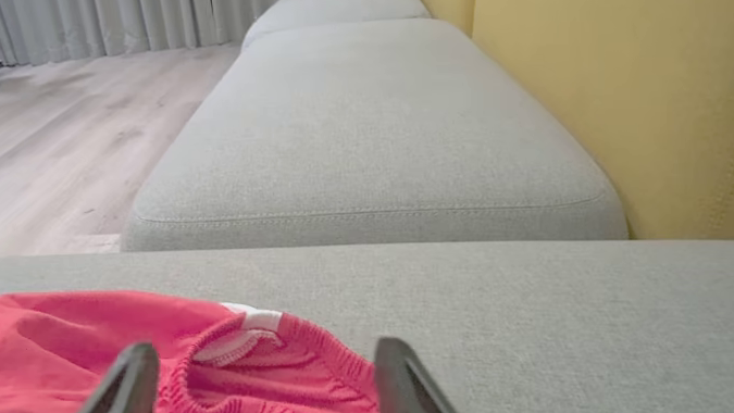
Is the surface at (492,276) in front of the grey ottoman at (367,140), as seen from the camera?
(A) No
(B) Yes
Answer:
B
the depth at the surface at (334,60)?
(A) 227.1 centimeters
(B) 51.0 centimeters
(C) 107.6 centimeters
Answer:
C
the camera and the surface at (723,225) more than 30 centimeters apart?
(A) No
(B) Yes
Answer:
B
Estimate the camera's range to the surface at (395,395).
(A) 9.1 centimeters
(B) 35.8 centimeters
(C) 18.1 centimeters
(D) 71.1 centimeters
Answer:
A
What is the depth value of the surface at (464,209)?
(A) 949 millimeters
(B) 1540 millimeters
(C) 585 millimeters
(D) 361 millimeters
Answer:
C
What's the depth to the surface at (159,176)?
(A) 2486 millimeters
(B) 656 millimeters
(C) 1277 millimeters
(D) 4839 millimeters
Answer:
B
